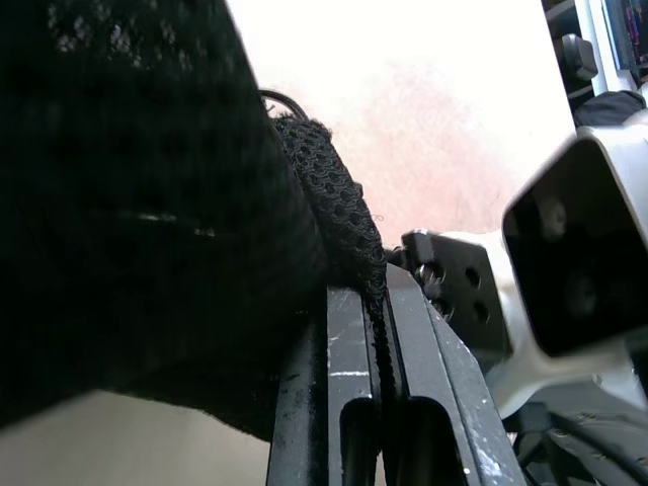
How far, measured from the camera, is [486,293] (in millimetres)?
122

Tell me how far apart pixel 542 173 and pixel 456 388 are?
0.067 metres

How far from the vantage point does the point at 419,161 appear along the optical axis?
0.284m

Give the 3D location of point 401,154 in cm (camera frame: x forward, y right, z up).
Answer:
(27.1, 5.3, 6.1)

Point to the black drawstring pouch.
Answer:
(142, 203)

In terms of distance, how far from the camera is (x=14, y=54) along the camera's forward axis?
0.044 m

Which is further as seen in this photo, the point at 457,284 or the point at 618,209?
the point at 457,284

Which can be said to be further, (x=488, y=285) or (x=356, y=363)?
(x=488, y=285)

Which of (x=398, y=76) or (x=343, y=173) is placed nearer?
(x=343, y=173)

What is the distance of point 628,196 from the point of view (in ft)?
0.263

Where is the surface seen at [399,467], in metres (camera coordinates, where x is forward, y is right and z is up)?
(0.064, 0.012, -0.036)

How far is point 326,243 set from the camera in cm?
7.9

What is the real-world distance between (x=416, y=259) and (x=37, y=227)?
0.101 m

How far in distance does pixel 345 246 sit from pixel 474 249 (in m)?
0.066

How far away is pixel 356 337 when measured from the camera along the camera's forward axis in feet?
0.219

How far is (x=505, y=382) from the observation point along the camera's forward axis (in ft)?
0.416

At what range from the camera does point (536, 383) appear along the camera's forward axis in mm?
122
